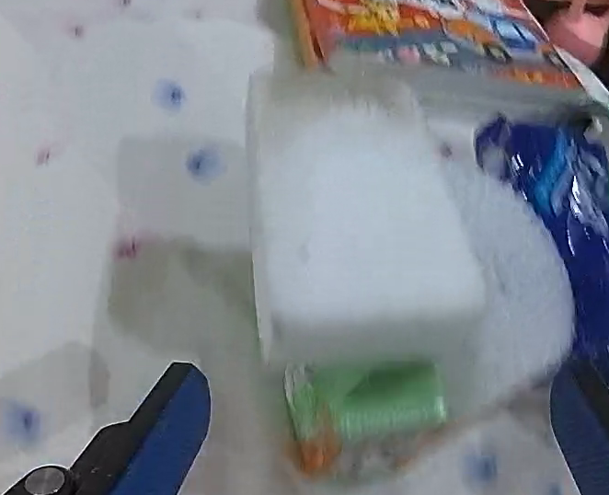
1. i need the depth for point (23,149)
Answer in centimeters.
About 20.6 centimeters.
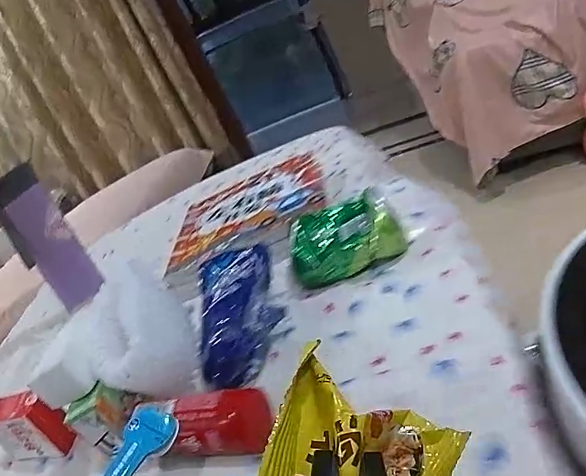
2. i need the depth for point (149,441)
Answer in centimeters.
About 17.6 centimeters.
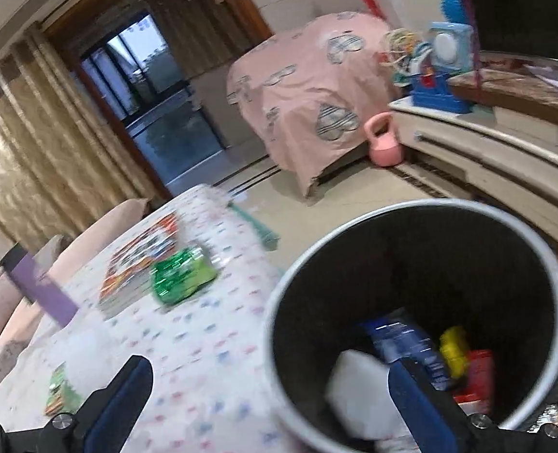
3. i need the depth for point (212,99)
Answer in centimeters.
About 333.0 centimeters.
